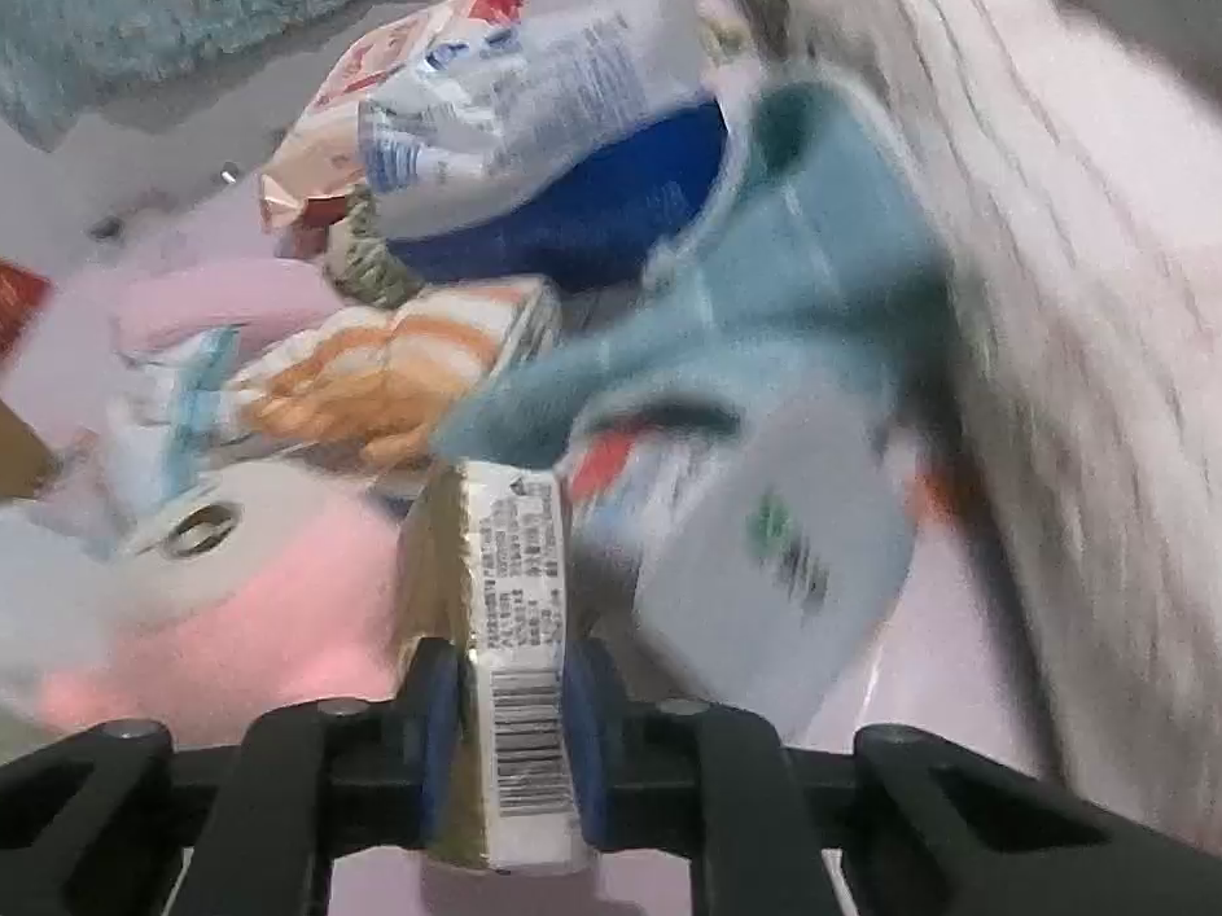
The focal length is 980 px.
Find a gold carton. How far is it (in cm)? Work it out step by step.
Location: (511, 631)
Edges: (473, 463), (504, 872)
Size in pixels = √((504 − 473)² + (872 − 463)²) = 410 px
Actual size ≈ 5.6 cm
Depth = focal length × actual size / size in pixels = 980 × 5.6 / 410 = 13.4 cm
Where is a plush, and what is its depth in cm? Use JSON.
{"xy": [258, 618], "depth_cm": 22.0}
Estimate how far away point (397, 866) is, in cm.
20.6
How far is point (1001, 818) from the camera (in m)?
0.07
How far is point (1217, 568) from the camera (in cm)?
10.8
